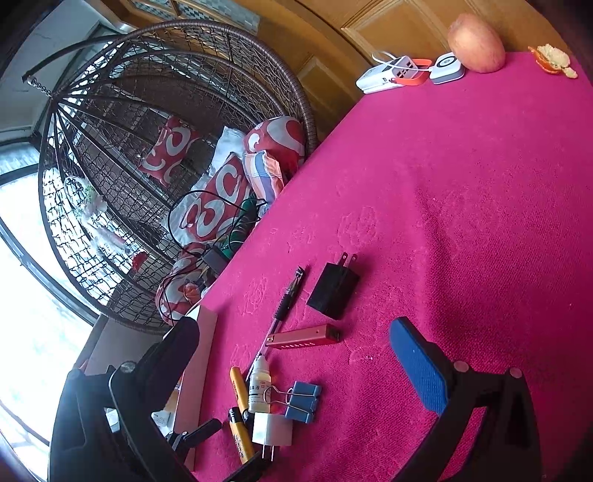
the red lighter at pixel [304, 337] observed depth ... 17.7 cm
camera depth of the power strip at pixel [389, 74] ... 29.6 cm
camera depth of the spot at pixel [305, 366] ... 18.0 cm
